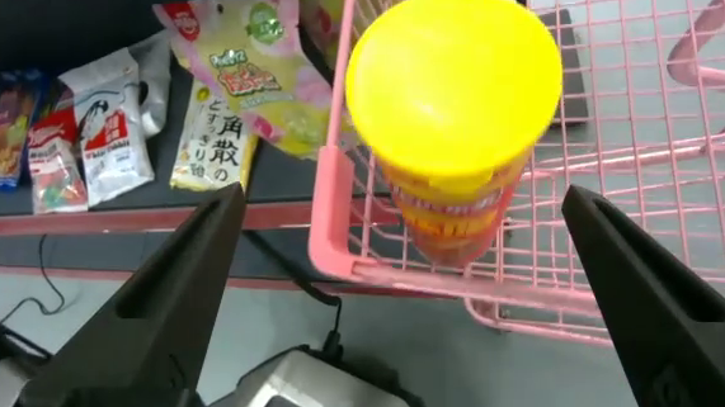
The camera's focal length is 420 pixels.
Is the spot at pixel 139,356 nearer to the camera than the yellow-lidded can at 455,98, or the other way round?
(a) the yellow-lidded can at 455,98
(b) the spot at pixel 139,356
b

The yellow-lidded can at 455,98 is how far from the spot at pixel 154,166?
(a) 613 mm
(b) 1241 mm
a

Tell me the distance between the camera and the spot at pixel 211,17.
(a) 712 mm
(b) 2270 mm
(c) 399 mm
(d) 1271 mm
c

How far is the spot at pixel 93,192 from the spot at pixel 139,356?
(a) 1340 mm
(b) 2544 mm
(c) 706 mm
c

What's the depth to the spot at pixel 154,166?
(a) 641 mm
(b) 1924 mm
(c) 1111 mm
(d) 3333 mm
a

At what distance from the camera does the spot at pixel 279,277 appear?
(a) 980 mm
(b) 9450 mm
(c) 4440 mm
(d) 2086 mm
a

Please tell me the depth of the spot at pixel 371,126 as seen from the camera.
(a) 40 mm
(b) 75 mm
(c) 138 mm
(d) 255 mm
c

